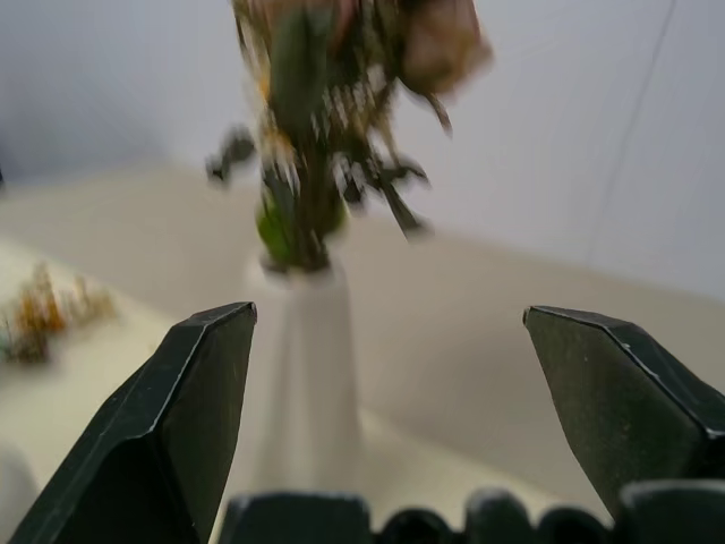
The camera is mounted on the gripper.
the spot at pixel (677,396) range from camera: 6.1cm
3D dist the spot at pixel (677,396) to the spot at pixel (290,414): 16.0cm
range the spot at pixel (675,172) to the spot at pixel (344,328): 49.7cm
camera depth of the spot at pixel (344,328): 20.7cm
